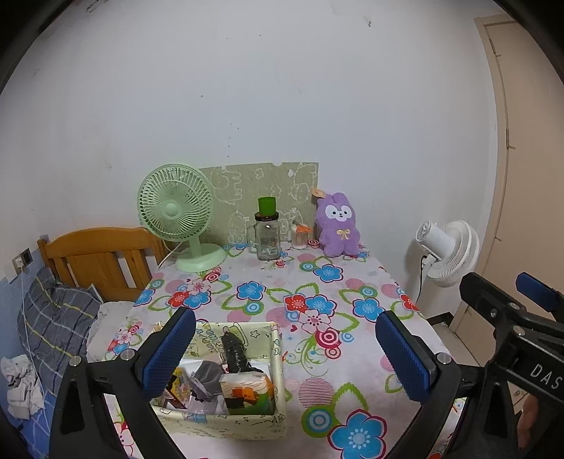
When the spot at pixel (347, 403) and the spot at pixel (248, 302) are compared by camera distance, the farther is the spot at pixel (248, 302).
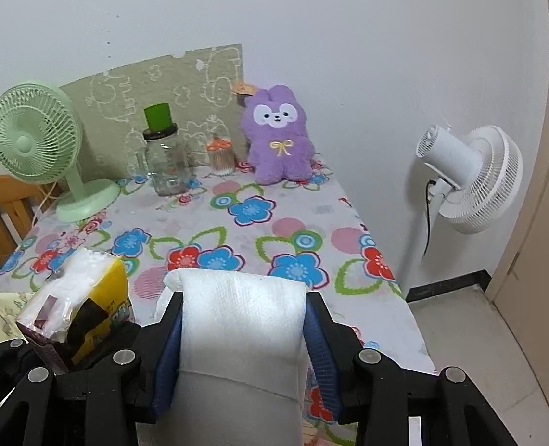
When the spot at pixel (480, 187) and the spot at pixel (325, 250) are compared by camera distance, the farther is the spot at pixel (480, 187).
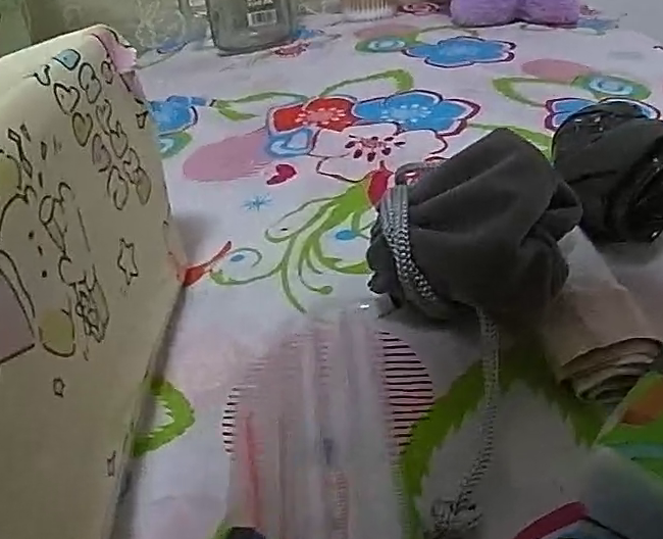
When the spot at pixel (462, 351) and the spot at pixel (619, 483) are compared by camera distance, the farther is the spot at pixel (462, 351).
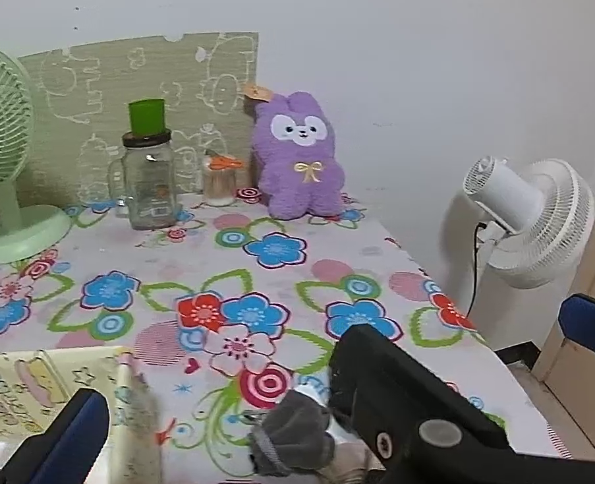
When the spot at pixel (356, 226) and the spot at pixel (464, 217) are compared by camera distance, the farther is the spot at pixel (464, 217).
